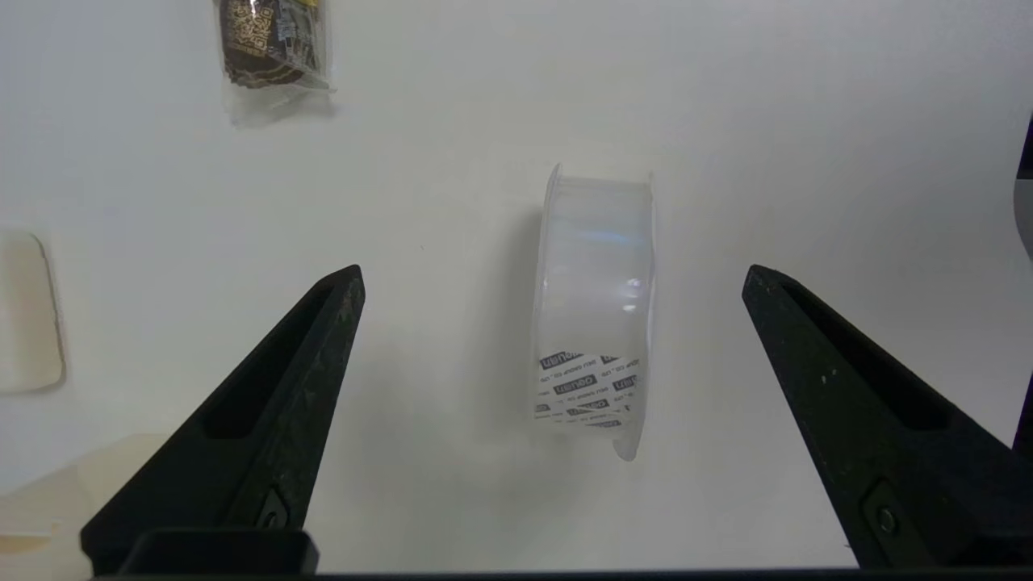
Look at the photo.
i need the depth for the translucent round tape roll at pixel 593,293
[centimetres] Roughly 15.4 centimetres from the viewpoint.
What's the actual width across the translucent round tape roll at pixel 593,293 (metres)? I'd estimate 0.034 metres.
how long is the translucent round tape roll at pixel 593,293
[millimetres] It measures roughly 85 millimetres.
